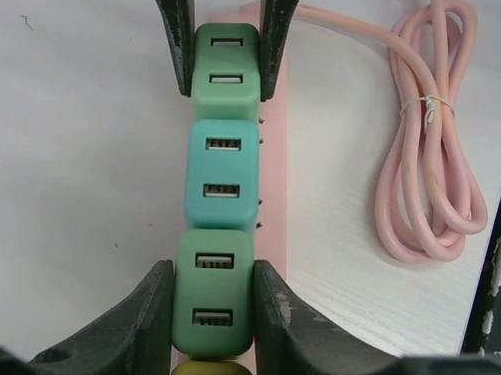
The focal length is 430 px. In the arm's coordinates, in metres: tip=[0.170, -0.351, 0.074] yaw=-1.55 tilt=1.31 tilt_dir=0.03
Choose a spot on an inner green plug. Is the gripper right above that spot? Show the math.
Inner green plug: pixel (214, 293)
Spot straight below the gripper: (214, 269)
Error right in the picture: about 0.000 m
Error up in the picture: about -0.011 m
Picture right, in the arm's axes = (cos(yaw), sin(yaw)) = (cos(-1.55), sin(-1.55)) = (0.021, -1.000)
Picture up, in the arm's axes = (-sin(yaw), cos(yaw)) = (1.000, 0.021)
Move = error right * picture right + error up * picture up = 0.000 * (0.021, -1.000) + (-0.011) * (1.000, 0.021) = (-0.011, 0.000) m
Goal = tip + move = (0.170, -0.351) + (-0.011, 0.000) = (0.159, -0.351) m
Distance to move = sqrt((-0.011)^2 + 0.000^2) = 0.011 m
Lined up (within 0.02 m)? 0.011 < 0.02, so yes
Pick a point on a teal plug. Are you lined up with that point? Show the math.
Teal plug: pixel (222, 175)
Spot straight below the gripper: (214, 269)
Error right in the picture: about 0.003 m
Error up in the picture: about 0.029 m
Picture right, in the arm's axes = (cos(yaw), sin(yaw)) = (cos(-1.55), sin(-1.55)) = (0.021, -1.000)
Picture up, in the arm's axes = (-sin(yaw), cos(yaw)) = (1.000, 0.021)
Move = error right * picture right + error up * picture up = 0.003 * (0.021, -1.000) + 0.029 * (1.000, 0.021) = (0.029, -0.002) m
Goal = tip + move = (0.170, -0.351) + (0.029, -0.002) = (0.199, -0.353) m
Distance to move = sqrt(0.029^2 + (-0.002)^2) = 0.029 m
Lined up (within 0.02 m)? 0.029 >= 0.02, so no
